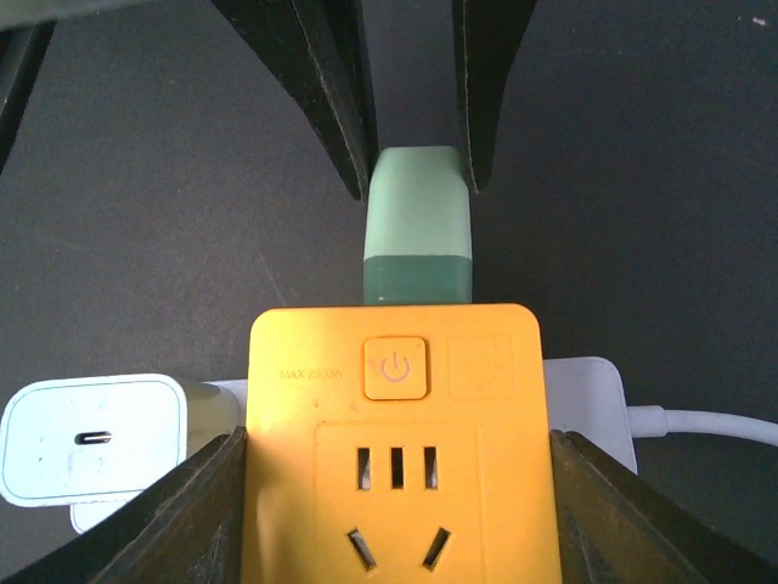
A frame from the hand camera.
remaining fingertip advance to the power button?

0.6 centimeters

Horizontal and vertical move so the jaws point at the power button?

0.1 centimeters to the left, 2.0 centimeters up

